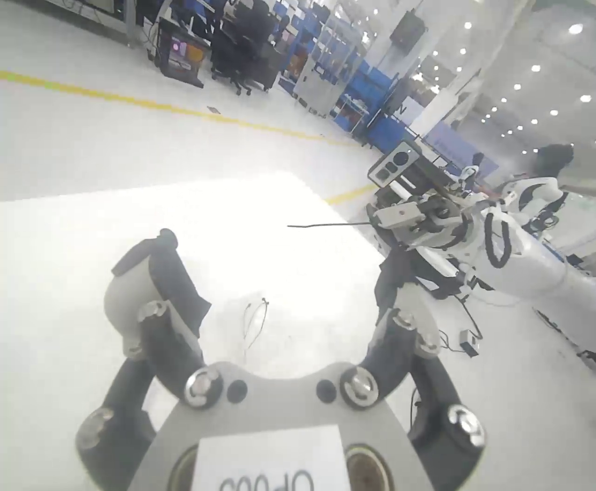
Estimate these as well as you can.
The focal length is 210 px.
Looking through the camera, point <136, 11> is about 2.20 m away.
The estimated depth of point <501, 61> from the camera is 4.46 m.
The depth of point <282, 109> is 4.16 m.
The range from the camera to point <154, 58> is 2.33 m.
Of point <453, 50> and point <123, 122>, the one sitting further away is point <453, 50>.
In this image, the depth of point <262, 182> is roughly 0.65 m.
